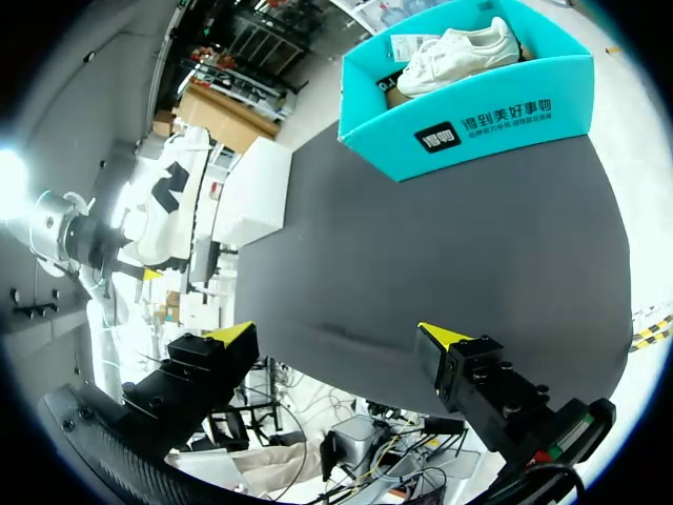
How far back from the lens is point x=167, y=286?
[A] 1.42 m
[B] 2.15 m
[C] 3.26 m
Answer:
C
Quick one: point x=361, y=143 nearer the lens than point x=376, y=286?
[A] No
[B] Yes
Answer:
B
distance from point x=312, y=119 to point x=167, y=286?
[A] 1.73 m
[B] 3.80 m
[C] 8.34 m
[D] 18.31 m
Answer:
B
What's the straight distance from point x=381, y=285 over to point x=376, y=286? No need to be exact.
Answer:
0.01 m
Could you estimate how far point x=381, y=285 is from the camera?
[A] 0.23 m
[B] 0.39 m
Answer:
B
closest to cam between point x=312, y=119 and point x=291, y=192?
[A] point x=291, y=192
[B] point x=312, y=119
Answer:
A
